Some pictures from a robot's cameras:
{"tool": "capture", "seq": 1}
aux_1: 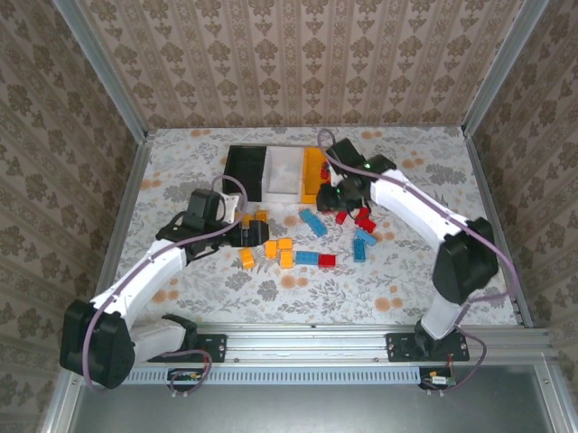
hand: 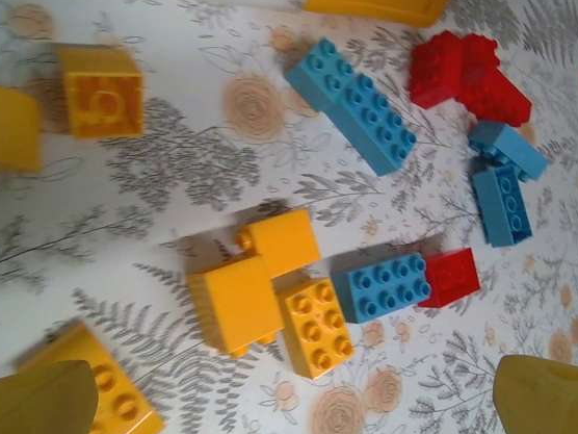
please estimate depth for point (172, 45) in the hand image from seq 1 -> Around 0.224 m.
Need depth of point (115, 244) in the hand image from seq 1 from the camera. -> The depth is 0.194 m.
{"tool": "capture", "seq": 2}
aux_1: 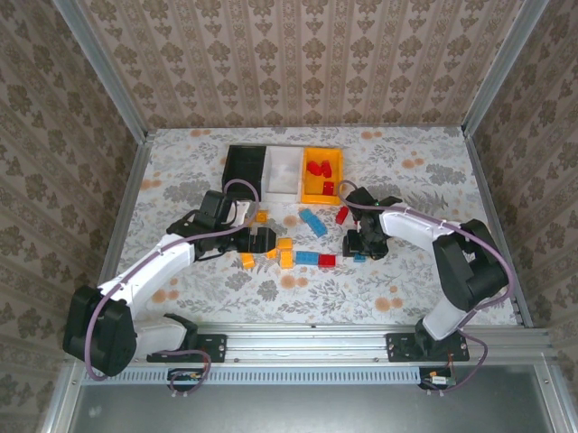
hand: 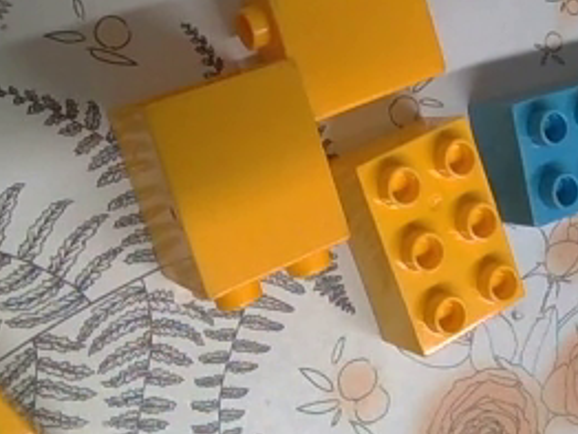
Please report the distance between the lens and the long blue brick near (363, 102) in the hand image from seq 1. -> Somewhere near 0.259 m.
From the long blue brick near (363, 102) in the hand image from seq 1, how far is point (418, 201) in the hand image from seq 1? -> Roughly 0.092 m.
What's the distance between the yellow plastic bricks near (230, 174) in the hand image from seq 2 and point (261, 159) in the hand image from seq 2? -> ~0.007 m
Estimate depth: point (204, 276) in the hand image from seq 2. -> About 0.164 m from the camera.
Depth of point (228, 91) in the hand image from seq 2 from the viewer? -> Point (228, 91) in the hand image from seq 2 sits about 0.162 m away.
